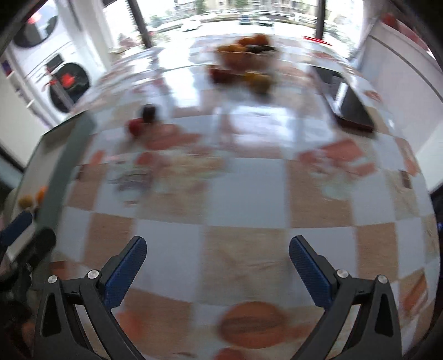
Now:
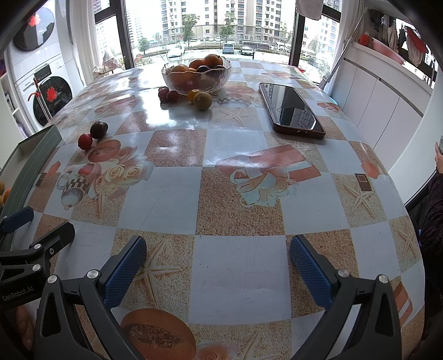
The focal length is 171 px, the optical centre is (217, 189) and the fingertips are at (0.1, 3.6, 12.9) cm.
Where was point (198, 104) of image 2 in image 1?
[259, 88]
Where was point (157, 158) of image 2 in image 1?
[235, 147]
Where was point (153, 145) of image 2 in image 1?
[223, 131]
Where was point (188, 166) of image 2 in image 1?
[269, 158]
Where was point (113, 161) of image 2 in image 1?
[177, 149]
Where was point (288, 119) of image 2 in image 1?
[345, 110]
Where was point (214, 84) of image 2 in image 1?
[267, 65]
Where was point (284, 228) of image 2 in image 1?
[354, 220]
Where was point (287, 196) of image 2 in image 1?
[354, 190]
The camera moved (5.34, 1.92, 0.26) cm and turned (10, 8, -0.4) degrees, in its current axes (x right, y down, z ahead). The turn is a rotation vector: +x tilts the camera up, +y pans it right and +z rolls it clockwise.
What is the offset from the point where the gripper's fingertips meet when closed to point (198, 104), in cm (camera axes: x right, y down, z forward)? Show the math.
Same point in image 1: (259, 88)
Lens distortion: too large to triangulate
Estimated depth ≈ 20.9 cm
Right of the camera ≈ -2.5 cm
Down from the camera ≈ -11.3 cm
Offset = (right, down, depth) - fingertips = (-2.5, -11.3, 20.9) - (0.1, 3.6, 12.9) = (-2.6, -14.9, 8.0) cm
If I closed now, would that point be between the fingertips? no
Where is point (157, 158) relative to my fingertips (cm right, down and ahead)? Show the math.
Same point in image 1: (235, 147)
Lens distortion: small
Corrected for the turn = (235, 147) rotated by (-10, -8, 0.4) degrees = (211, 178)
Disparity in x = 211 - 157 = 54 px
Pixels from centre = 211 - 217 = -6 px
Depth = (focal length * move right - pixels from centre * move ahead) / disparity = (171 * 5.34 - (-6) * 0.26) / 54 = (913.14 - (-1.56)) / 54 = 914.7 / 54 = 16.9 cm
Right of the camera ≈ -6.2 cm
Down from the camera ≈ -3.2 cm
Offset = (right, down, depth) - fingertips = (-6.2, -3.2, 16.9) - (0.1, 3.6, 12.9) = (-6.3, -6.8, 4.0) cm
If I closed now, would that point be between the fingertips? no
